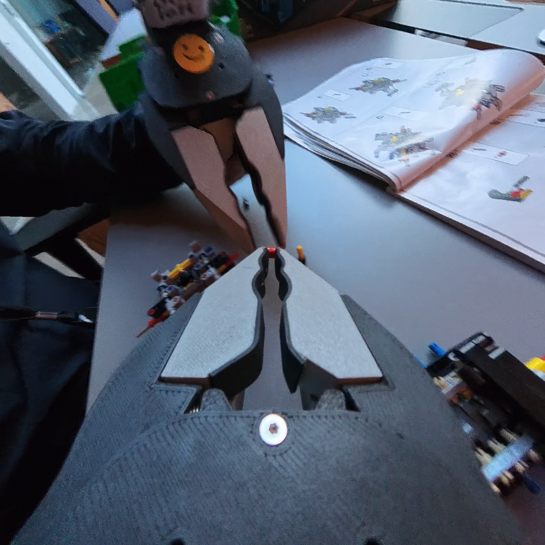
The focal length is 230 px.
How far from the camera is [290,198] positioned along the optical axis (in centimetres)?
26.6

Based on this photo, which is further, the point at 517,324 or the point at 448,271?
the point at 448,271

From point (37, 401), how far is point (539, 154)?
1.678 feet

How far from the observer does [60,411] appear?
0.23m

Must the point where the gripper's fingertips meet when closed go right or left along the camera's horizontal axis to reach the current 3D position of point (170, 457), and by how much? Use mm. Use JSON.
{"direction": "left", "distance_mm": 20}

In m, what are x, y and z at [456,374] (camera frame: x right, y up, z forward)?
(0.095, -0.053, 0.118)

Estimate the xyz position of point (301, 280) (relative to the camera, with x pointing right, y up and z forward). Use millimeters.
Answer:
(13, -4, 104)

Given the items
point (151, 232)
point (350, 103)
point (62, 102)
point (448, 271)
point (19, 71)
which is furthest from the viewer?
point (62, 102)

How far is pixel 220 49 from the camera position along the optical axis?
0.514 feet

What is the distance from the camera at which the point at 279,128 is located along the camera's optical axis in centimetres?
16.6

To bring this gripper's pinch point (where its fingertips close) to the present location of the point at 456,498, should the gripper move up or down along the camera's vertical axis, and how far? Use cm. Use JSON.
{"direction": "down", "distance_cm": 5.4}

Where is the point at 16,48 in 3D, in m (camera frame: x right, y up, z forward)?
(-3.365, 2.948, 3.004)

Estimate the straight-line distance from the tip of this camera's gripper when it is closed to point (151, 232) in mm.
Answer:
222

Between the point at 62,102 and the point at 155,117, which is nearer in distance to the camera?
the point at 155,117

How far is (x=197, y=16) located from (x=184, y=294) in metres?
0.20

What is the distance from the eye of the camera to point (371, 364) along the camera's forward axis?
0.07m

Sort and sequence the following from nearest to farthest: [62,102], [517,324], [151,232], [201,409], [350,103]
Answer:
[201,409], [517,324], [151,232], [350,103], [62,102]

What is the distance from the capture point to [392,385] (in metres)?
0.06

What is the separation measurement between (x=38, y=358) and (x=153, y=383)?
0.27 metres

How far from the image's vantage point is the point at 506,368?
10.2 cm

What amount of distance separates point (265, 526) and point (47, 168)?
1.403 ft

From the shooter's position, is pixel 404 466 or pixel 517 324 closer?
pixel 404 466

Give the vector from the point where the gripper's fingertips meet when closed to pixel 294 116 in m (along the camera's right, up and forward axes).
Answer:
(0.033, 0.222, 0.193)

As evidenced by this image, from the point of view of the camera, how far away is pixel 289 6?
0.54 m

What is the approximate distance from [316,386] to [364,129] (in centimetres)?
31.2

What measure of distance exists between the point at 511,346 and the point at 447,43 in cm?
46.0

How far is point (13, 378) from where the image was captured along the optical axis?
213 mm
